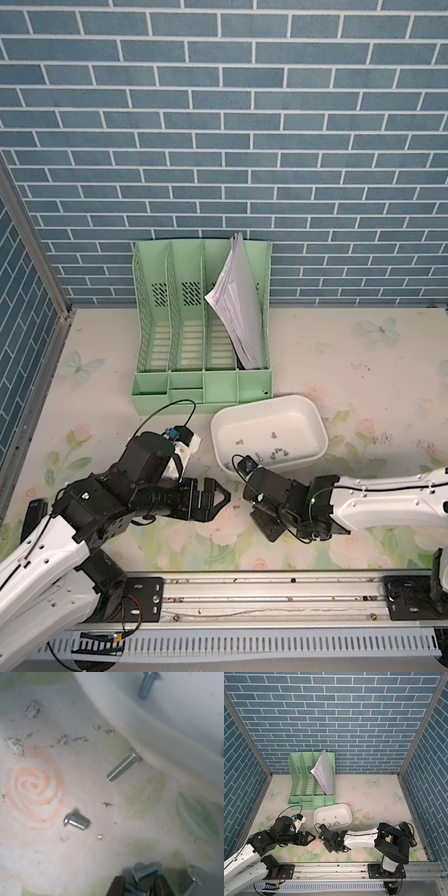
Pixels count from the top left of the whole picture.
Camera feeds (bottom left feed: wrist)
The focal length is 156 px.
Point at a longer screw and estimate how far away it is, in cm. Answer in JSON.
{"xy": [124, 765], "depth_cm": 10.0}
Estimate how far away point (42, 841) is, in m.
0.10
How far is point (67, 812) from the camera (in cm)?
10.1
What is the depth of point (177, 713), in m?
0.10
